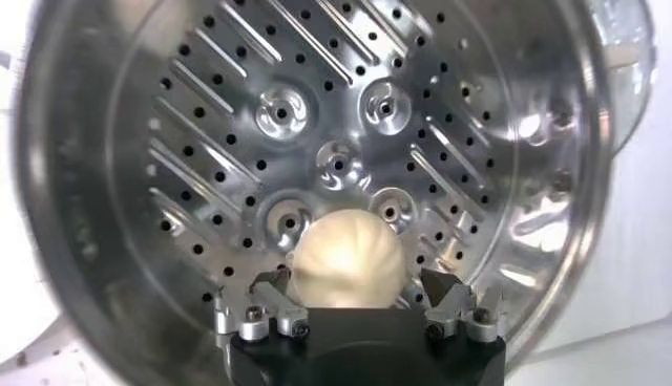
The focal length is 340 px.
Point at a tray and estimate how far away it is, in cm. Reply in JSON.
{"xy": [316, 136], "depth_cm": 23.0}
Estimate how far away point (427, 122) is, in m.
0.248
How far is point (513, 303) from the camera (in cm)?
21.2
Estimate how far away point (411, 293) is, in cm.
26.6
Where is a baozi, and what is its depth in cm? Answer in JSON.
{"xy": [347, 260], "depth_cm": 22.9}
